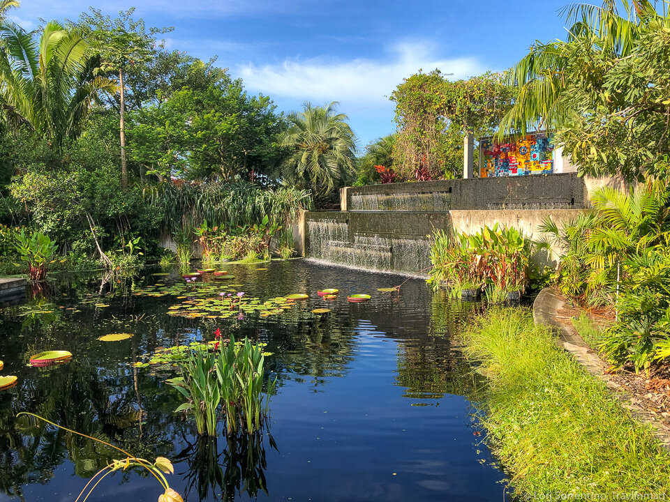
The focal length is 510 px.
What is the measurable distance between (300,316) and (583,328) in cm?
346

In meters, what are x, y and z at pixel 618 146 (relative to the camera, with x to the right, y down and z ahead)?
(2.64, -0.97, 4.71)

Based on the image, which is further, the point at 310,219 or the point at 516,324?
the point at 310,219

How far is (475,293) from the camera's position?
7.77 m

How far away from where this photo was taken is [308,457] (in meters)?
3.18

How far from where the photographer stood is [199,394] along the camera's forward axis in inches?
136

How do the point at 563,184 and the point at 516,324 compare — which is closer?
the point at 516,324

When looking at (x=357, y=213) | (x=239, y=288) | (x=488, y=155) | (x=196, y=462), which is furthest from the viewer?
(x=488, y=155)

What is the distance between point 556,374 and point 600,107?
2.73m

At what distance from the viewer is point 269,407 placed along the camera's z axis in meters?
3.94

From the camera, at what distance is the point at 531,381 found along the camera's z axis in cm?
385

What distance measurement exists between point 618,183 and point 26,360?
8.29 m

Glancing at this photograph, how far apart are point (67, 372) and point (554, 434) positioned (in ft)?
13.8

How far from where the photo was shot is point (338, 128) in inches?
756

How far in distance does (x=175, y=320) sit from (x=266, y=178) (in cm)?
1299

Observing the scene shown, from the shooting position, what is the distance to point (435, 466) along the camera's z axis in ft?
9.94

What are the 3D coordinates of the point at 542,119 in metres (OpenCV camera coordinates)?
(3.25, -2.06, 7.93)

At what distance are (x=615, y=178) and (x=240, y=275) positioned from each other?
286 inches

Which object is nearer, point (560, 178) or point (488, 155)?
point (560, 178)

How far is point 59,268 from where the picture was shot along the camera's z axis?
12180mm

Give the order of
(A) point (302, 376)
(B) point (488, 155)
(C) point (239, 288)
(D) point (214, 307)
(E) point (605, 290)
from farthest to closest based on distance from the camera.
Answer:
(B) point (488, 155)
(C) point (239, 288)
(D) point (214, 307)
(E) point (605, 290)
(A) point (302, 376)

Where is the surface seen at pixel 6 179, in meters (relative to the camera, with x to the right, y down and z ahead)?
(-8.56, -1.87, 13.22)

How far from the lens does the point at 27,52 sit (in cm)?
1291
